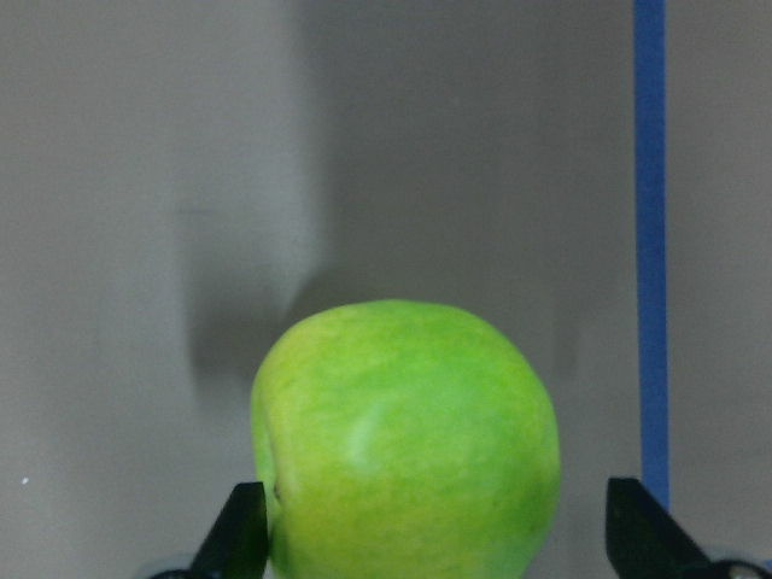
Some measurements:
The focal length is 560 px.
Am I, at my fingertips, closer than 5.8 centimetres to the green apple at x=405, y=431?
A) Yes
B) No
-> A)
